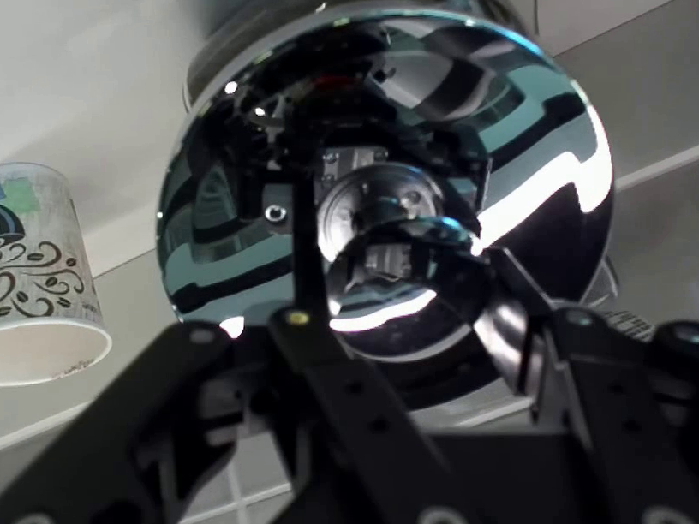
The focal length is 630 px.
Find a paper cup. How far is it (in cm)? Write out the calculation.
Position in the image: (6, 347)
Opposite edges: (24, 384), (53, 170)
Size in pixels = √((53 − 24)² + (384 − 170)²) = 216 px
True size ≈ 13.1 cm
Depth = focal length × true size ÷ size in pixels = 630 × 13.1 ÷ 216 = 38.2 cm
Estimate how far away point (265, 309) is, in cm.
19.7
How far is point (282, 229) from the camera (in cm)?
18.3
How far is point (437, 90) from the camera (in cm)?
17.2
